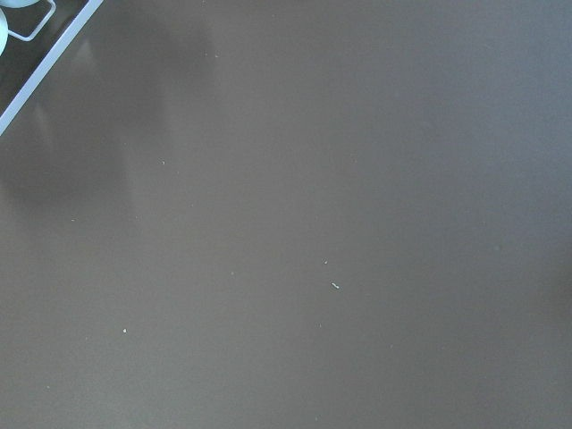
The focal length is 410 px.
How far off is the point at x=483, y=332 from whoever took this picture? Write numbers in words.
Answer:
forty centimetres
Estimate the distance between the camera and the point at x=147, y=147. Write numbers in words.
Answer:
thirty-nine centimetres
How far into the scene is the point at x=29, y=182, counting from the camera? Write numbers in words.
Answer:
forty centimetres
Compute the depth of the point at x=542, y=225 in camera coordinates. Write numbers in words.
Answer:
thirty-nine centimetres
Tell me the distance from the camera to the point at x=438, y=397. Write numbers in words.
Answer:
forty centimetres
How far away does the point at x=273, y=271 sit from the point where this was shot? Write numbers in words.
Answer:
forty centimetres
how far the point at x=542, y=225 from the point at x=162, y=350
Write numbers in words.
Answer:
thirty-eight centimetres
